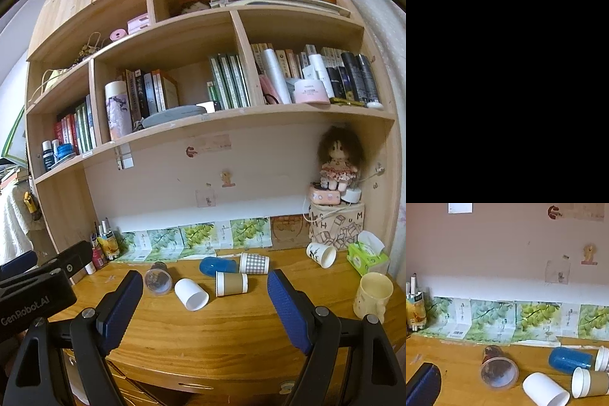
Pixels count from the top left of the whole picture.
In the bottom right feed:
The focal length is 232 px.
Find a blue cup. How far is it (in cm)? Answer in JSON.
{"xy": [570, 358], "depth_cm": 55.2}
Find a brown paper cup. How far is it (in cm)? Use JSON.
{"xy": [592, 382], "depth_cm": 46.8}
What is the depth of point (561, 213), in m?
0.634
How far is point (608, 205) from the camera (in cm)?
61.2
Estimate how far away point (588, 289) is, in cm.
71.2
